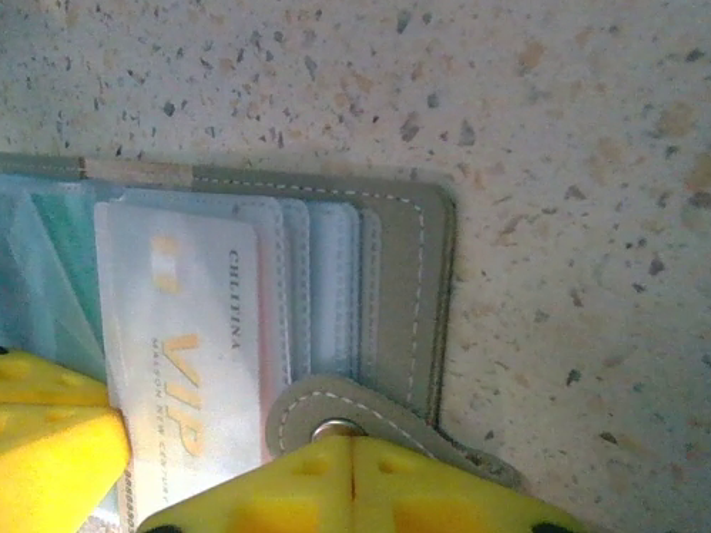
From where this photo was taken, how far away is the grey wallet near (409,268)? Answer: 3.5 in
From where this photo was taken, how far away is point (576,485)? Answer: 3.1 in
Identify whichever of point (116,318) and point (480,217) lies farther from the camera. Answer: Point (116,318)
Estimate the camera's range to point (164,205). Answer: 4.4 in
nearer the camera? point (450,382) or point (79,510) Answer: Point (450,382)
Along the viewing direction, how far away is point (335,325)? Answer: 3.8 in
